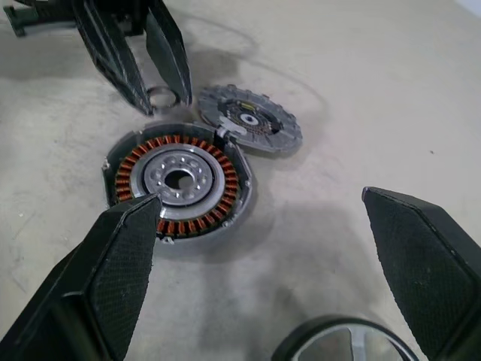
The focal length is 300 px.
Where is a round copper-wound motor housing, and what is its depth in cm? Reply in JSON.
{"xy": [201, 208], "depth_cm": 17.8}
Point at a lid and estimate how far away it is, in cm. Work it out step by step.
Position in the image: (254, 120)
Opposite edges: (198, 102), (302, 135)
Apparent size = √((302 − 198)² + (135 − 102)²) = 109 px
Actual size ≈ 8.9 cm
Distance from the camera = focal length × actual size / apparent size = 300 × 8.9 / 109 = 24.5 cm
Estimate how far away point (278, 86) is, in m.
0.30
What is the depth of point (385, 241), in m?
0.09
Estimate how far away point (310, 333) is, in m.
0.14
